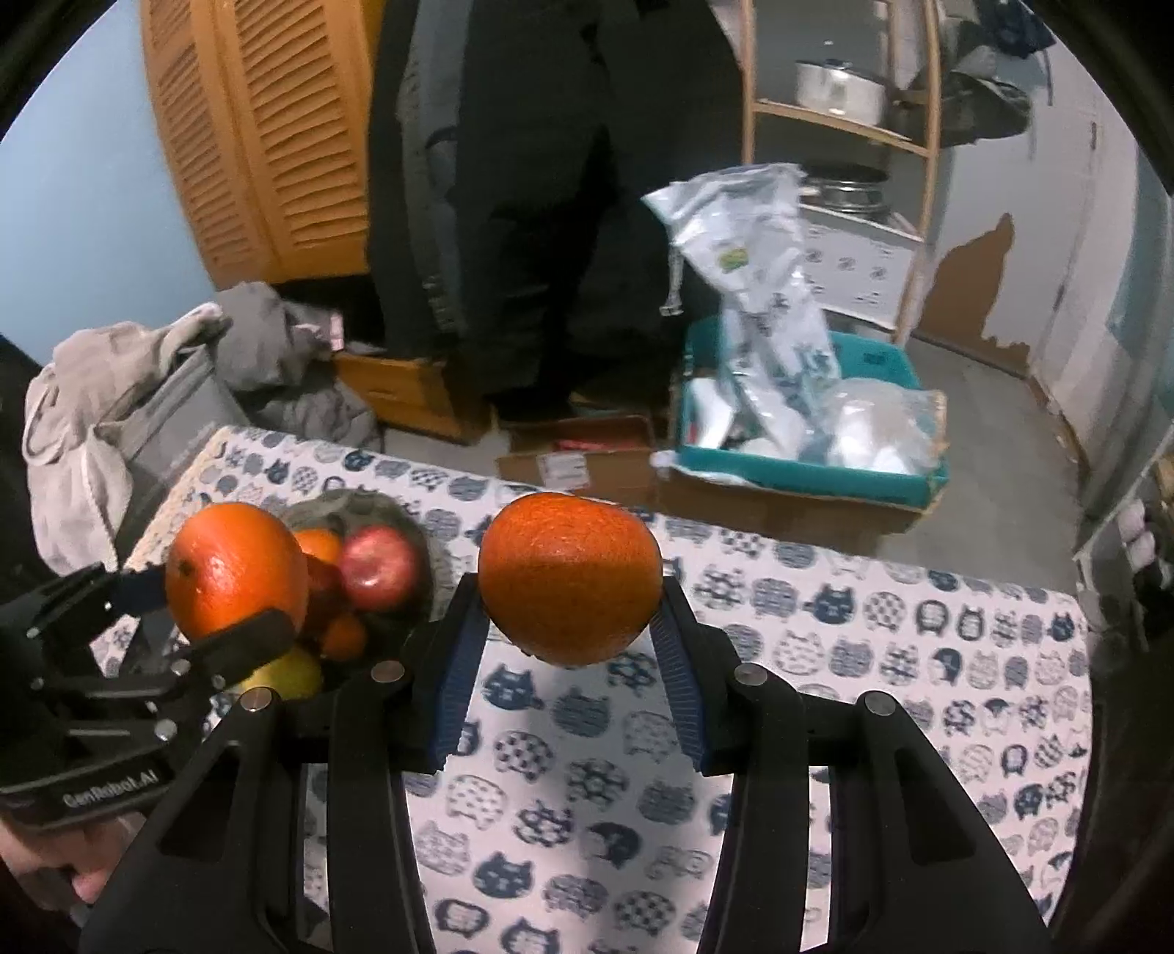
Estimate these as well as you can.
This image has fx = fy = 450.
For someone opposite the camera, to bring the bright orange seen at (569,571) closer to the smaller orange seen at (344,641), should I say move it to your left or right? right
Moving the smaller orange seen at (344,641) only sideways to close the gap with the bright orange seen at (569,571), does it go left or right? right
